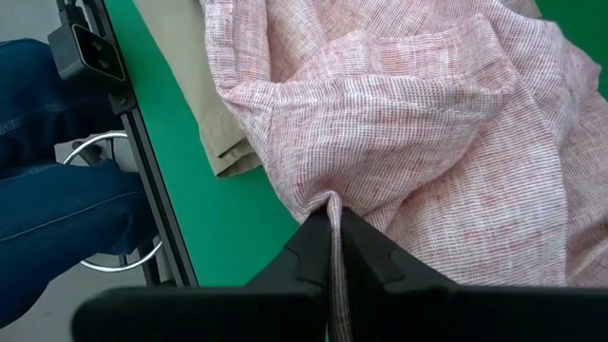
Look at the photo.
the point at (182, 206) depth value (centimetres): 28.1
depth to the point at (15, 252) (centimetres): 42.2
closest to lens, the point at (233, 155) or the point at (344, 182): point at (344, 182)
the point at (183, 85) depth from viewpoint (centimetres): 24.1
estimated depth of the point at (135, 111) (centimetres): 29.7
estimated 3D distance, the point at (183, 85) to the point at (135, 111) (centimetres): 9.0
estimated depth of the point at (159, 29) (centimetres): 26.1
